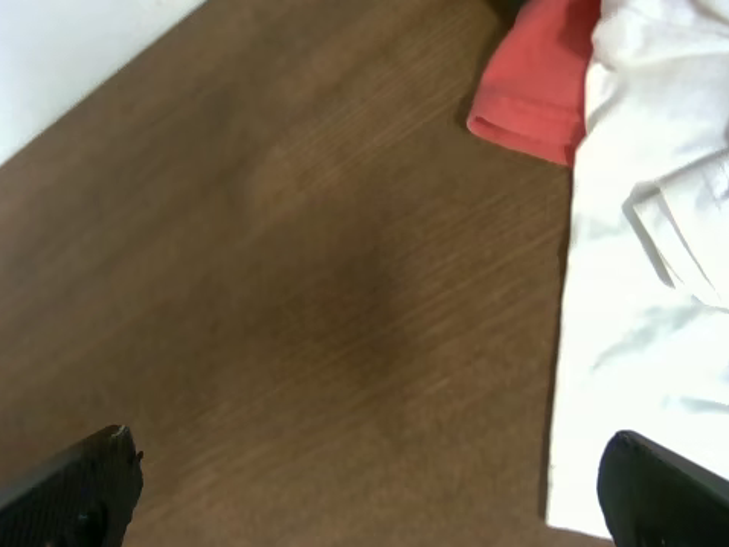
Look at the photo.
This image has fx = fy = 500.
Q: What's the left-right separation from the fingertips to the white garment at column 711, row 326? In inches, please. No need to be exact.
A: 5 inches right
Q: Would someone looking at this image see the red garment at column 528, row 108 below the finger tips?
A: No
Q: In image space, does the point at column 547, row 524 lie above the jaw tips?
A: No
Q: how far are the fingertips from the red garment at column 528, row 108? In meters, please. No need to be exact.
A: Around 0.16 meters
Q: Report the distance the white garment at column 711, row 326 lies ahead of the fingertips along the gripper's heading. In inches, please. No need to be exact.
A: Around 3 inches
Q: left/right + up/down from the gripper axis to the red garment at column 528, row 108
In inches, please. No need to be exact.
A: 3 inches right / 2 inches up
